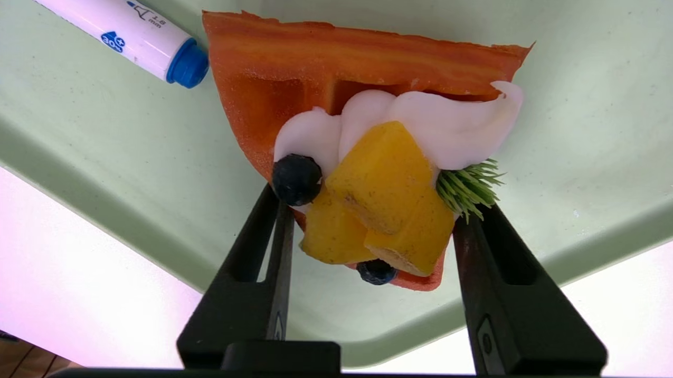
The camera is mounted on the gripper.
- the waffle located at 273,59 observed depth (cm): 9.1
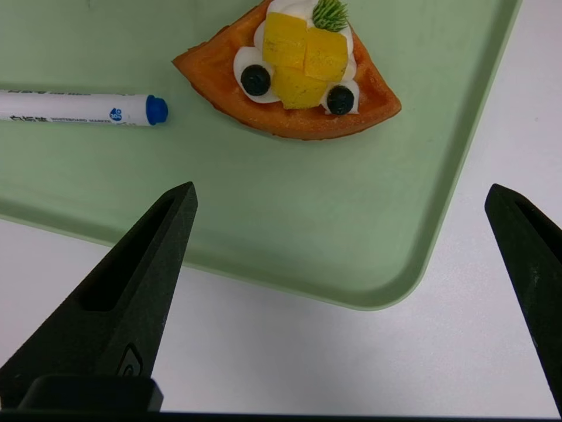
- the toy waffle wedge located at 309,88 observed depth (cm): 16.1
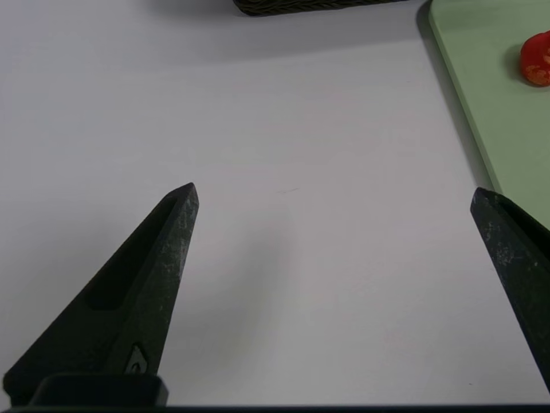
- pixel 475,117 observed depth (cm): 27.7
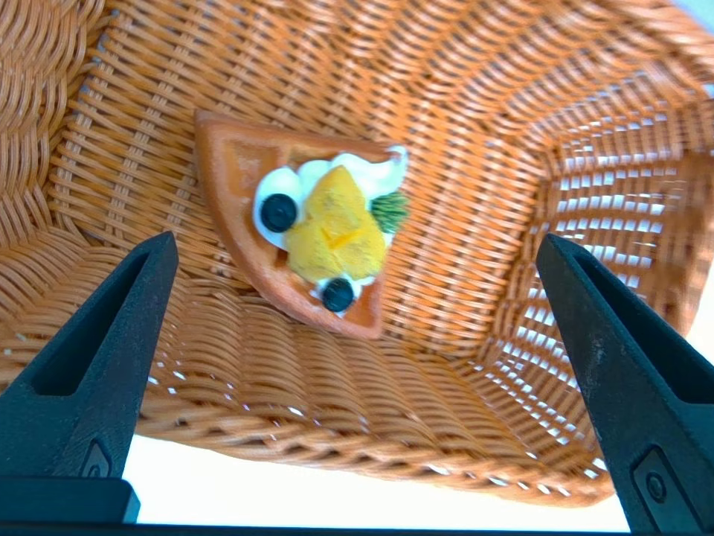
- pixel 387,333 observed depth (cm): 24.3
